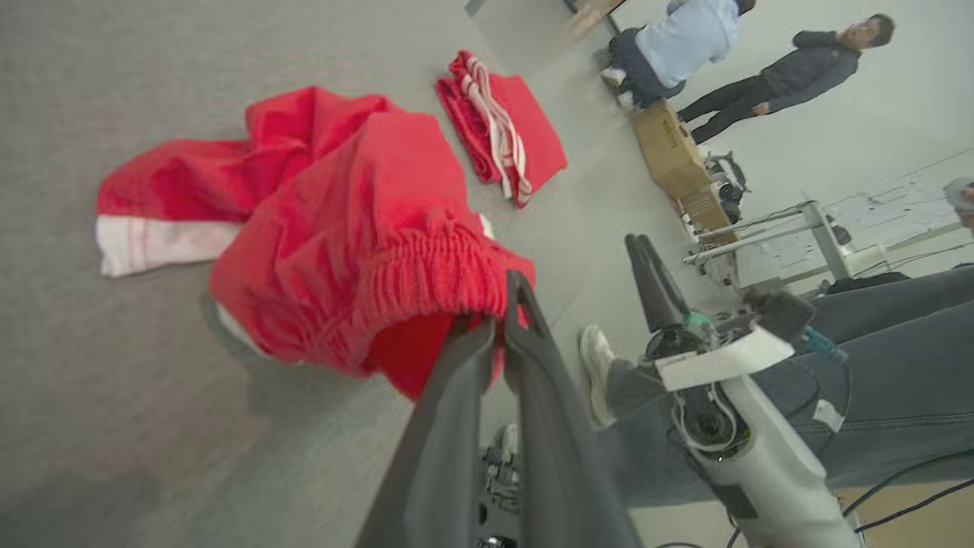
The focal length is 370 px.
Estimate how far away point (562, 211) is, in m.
0.53
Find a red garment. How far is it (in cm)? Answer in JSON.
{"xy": [498, 119], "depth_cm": 40.1}
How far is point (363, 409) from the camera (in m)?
0.23
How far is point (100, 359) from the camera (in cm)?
14.3
